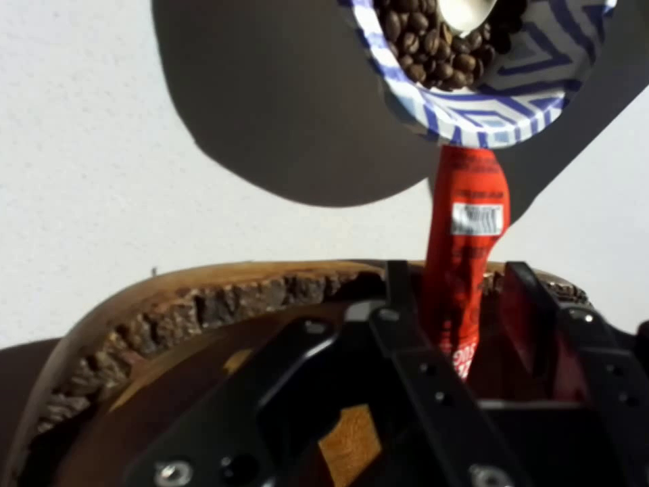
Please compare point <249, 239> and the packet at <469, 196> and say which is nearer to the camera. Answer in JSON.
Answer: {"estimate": "packet at <469, 196>"}
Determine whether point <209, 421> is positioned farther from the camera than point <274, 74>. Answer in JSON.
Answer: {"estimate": false}
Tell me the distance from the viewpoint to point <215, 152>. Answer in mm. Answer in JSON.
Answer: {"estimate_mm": 186}
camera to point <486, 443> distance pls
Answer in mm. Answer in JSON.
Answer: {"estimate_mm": 73}
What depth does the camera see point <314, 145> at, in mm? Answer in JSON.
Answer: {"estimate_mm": 204}
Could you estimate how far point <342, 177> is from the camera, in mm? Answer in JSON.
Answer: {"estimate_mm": 214}
